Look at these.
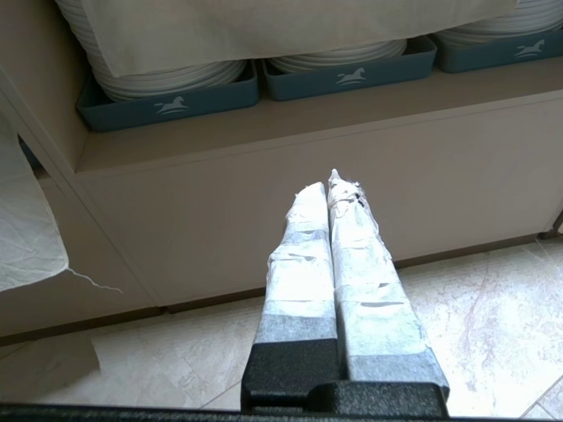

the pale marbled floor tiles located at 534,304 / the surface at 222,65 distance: 703 mm.
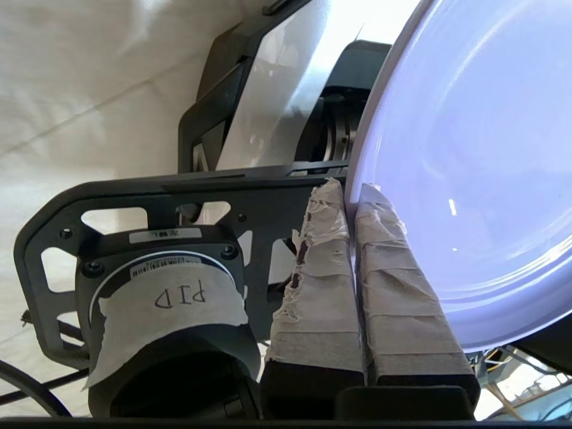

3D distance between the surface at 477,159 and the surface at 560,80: 46 mm.
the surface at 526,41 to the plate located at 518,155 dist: 49 mm.
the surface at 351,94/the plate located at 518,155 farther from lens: The surface at 351,94.
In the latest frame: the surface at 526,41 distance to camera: 138 mm.
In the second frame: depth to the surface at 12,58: 543 mm.
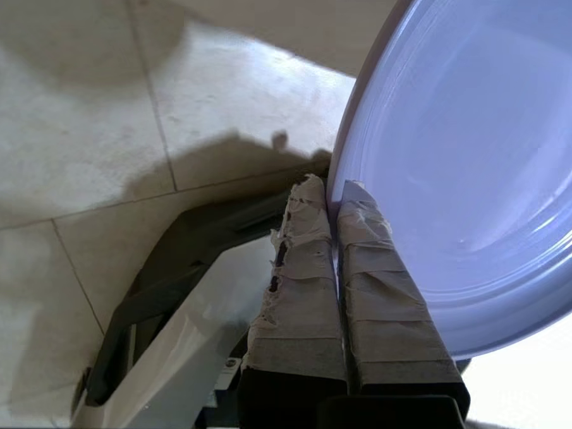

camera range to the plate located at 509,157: 171 mm.
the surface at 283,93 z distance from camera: 603 mm.
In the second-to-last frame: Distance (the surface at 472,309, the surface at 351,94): 346 mm.
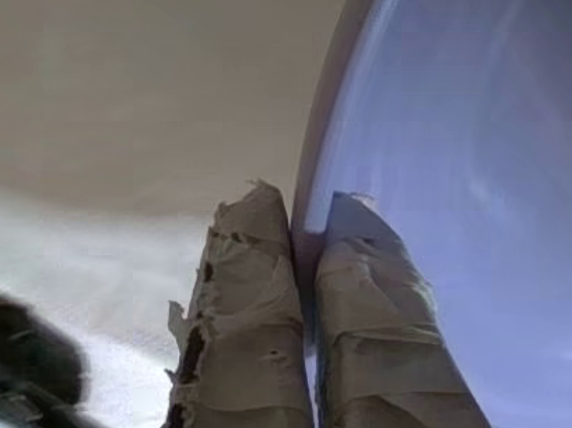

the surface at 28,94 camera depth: 614 mm.
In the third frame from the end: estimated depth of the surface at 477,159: 159 mm.
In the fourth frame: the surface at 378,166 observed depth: 156 mm.
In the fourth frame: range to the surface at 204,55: 665 mm.
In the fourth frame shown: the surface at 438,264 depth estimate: 173 mm.
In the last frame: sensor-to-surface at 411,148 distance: 160 mm.
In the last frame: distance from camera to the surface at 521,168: 174 mm.
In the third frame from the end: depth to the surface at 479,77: 141 mm.
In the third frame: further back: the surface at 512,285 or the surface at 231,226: The surface at 231,226.
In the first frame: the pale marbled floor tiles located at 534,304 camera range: 699 mm.
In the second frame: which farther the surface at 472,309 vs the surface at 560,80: The surface at 472,309.
